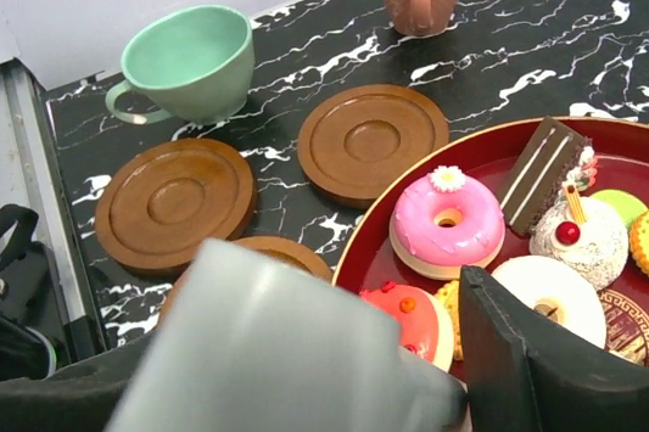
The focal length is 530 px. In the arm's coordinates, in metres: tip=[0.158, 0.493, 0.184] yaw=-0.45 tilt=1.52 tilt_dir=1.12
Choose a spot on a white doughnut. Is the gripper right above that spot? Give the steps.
White doughnut: at (541, 279)
Where the gripper would land: (406, 429)
Error right in the picture ≈ 0.075 m
Error up in the picture ≈ 0.063 m
Picture right, in the arm's axes = (cos(yaw), sin(yaw)) = (cos(-0.45), sin(-0.45)) = (0.900, -0.435)
Picture up, in the arm's axes = (-sin(yaw), cos(yaw)) = (0.435, 0.900)
Move = error right × picture right + error up × picture up = 0.075 × (0.900, -0.435) + 0.063 × (0.435, 0.900) = (0.095, 0.024) m
Goal = tip + move = (0.158, 0.493) + (0.095, 0.024) = (0.253, 0.517) m
Distance to move = √(0.095² + 0.024²) = 0.098 m
Lined up (within 0.02 m)? 0.098 ≥ 0.02, so no
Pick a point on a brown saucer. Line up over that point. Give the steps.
Brown saucer: at (375, 127)
Where the gripper would land: (406, 429)
Error right in the picture ≈ -0.016 m
Error up in the picture ≈ 0.211 m
Picture right, in the arm's axes = (cos(yaw), sin(yaw)) = (cos(-0.45), sin(-0.45)) = (0.900, -0.435)
Picture up, in the arm's axes = (-sin(yaw), cos(yaw)) = (0.435, 0.900)
Move = error right × picture right + error up × picture up = -0.016 × (0.900, -0.435) + 0.211 × (0.435, 0.900) = (0.077, 0.197) m
Goal = tip + move = (0.158, 0.493) + (0.077, 0.197) = (0.235, 0.690) m
Distance to move = √(0.077² + 0.197²) = 0.212 m
Lined up to begin with (within 0.02 m)? 0.212 ≥ 0.02, so no
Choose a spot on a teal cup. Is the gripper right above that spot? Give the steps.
Teal cup: at (189, 60)
Where the gripper would land: (406, 429)
Error right in the picture ≈ -0.161 m
Error up in the picture ≈ 0.272 m
Picture right, in the arm's axes = (cos(yaw), sin(yaw)) = (cos(-0.45), sin(-0.45)) = (0.900, -0.435)
Picture up, in the arm's axes = (-sin(yaw), cos(yaw)) = (0.435, 0.900)
Move = error right × picture right + error up × picture up = -0.161 × (0.900, -0.435) + 0.272 × (0.435, 0.900) = (-0.027, 0.315) m
Goal = tip + move = (0.158, 0.493) + (-0.027, 0.315) = (0.131, 0.808) m
Distance to move = √((-0.027)² + 0.315²) = 0.316 m
Lined up (within 0.02 m)? 0.316 ≥ 0.02, so no
